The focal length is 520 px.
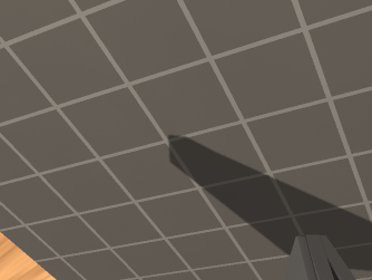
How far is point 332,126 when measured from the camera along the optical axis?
188 mm

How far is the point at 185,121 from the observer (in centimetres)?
19.1

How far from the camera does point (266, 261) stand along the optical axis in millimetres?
258

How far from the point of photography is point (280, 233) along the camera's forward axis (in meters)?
0.240

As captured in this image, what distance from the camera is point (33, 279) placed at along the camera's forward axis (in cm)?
29.5

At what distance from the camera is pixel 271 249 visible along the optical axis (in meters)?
0.250

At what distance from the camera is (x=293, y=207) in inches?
8.83

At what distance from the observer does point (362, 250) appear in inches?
9.63
